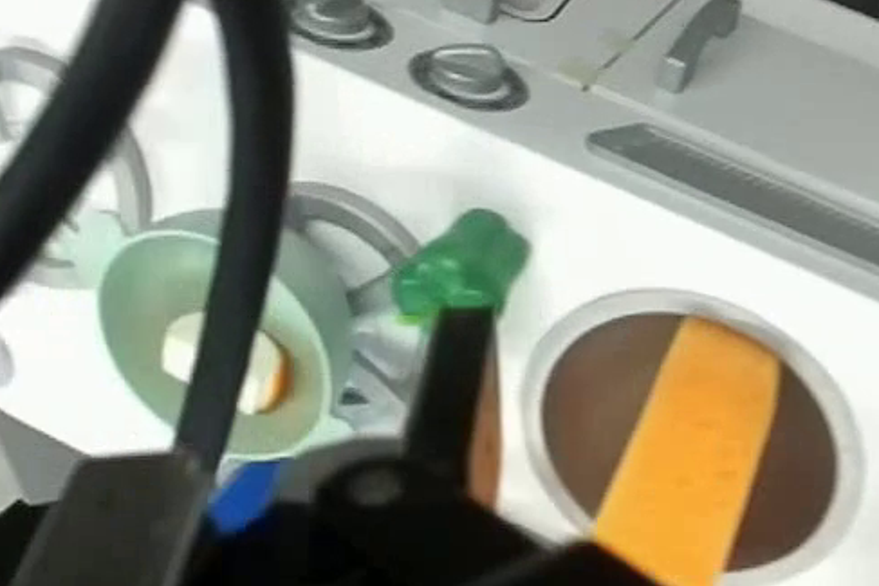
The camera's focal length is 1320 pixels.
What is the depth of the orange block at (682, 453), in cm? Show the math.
Actual size ≈ 5.5 cm
Edges: (633, 432), (753, 483)
Apparent size = √((753 − 633)² + (483 − 432)²) = 130 px
Depth = focal length × actual size / apparent size = 1320 × 5.5 / 130 = 55.8 cm
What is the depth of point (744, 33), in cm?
80.1
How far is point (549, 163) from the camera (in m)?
0.59
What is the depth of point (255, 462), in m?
0.61
